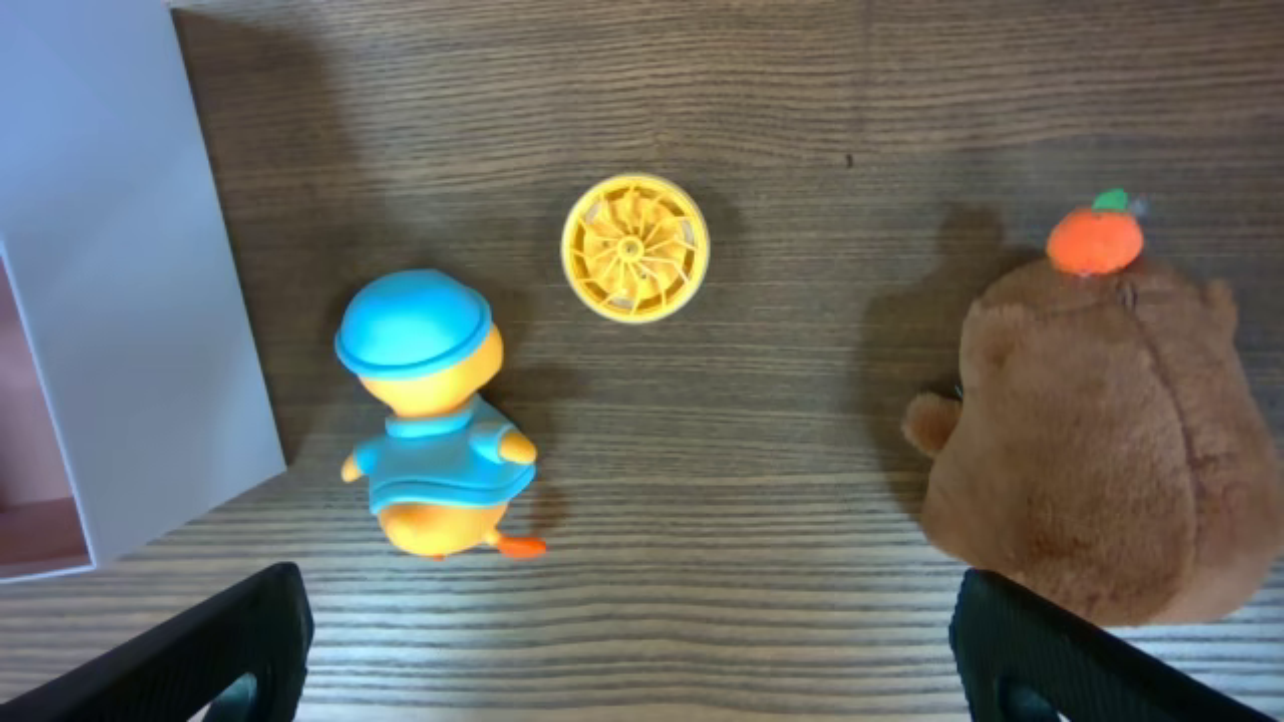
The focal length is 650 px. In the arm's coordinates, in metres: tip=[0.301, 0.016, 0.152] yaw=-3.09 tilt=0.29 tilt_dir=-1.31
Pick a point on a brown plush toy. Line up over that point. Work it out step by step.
Brown plush toy: pixel (1104, 488)
Going straight down, the gripper lands at: (663, 386)
Gap right in the image ≈ 0.121 m
Gap up in the image ≈ -0.011 m
Image right, in the arm's axes = (cos(yaw), sin(yaw)) = (cos(-3.09), sin(-3.09)) = (-0.999, -0.052)
Image up, in the arm's axes = (-sin(yaw), cos(yaw)) = (0.052, -0.999)
Move = gap right × image right + gap up × image up = 0.121 × (-0.999, -0.052) + (-0.011) × (0.052, -0.999) = (-0.121, 0.005) m
New position = tip + move = (0.301, 0.016) + (-0.121, 0.005) = (0.180, 0.021) m
Distance to move = √((-0.121)² + 0.005²) = 0.121 m
Lined up before moving (within 0.02 m)? 0.121 ≥ 0.02, so no
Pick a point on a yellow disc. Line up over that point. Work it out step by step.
Yellow disc: pixel (634, 237)
Going straight down, the gripper lands at: (663, 386)
Gap right in the image ≈ -0.010 m
Gap up in the image ≈ 0.057 m
Image right, in the arm's axes = (cos(yaw), sin(yaw)) = (cos(-3.09), sin(-3.09)) = (-0.999, -0.052)
Image up, in the arm's axes = (-sin(yaw), cos(yaw)) = (0.052, -0.999)
Move = gap right × image right + gap up × image up = -0.010 × (-0.999, -0.052) + 0.057 × (0.052, -0.999) = (0.013, -0.056) m
New position = tip + move = (0.301, 0.016) + (0.013, -0.056) = (0.314, -0.040) m
Distance to move = √(0.013² + (-0.056)²) = 0.057 m
Lined up before moving (within 0.02 m)? 0.057 ≥ 0.02, so no
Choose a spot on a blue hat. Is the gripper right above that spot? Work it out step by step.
Blue hat: pixel (416, 317)
Going straight down, the gripper lands at: (663, 386)
Gap right in the image ≈ -0.081 m
Gap up in the image ≈ 0.030 m
Image right, in the arm's axes = (cos(yaw), sin(yaw)) = (cos(-3.09), sin(-3.09)) = (-0.999, -0.052)
Image up, in the arm's axes = (-sin(yaw), cos(yaw)) = (0.052, -0.999)
Move = gap right × image right + gap up × image up = -0.081 × (-0.999, -0.052) + 0.030 × (0.052, -0.999) = (0.082, -0.026) m
New position = tip + move = (0.301, 0.016) + (0.082, -0.026) = (0.383, -0.010) m
Distance to move = √(0.082² + (-0.026)²) = 0.086 m
Lined up (within 0.02 m)? 0.086 ≥ 0.02, so no
